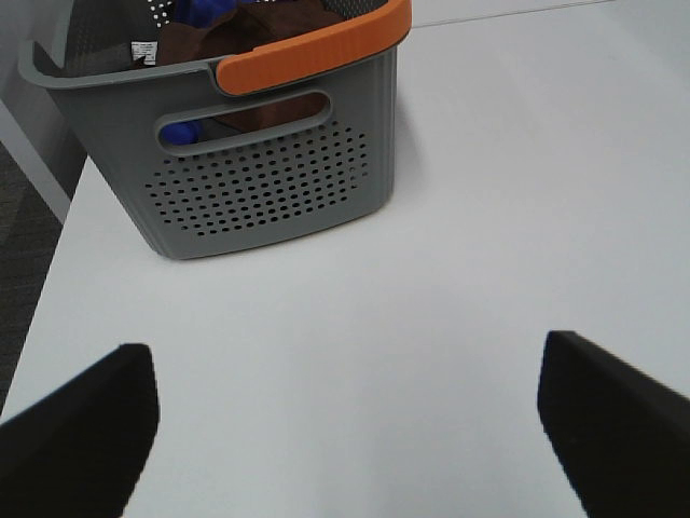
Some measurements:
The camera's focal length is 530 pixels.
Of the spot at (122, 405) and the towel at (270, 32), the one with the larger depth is the towel at (270, 32).
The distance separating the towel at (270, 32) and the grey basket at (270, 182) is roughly 0.202 metres.
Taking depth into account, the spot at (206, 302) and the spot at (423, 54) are 0.413 metres apart.
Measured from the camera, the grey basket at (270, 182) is 0.414 metres away.
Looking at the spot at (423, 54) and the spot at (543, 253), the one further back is the spot at (423, 54).
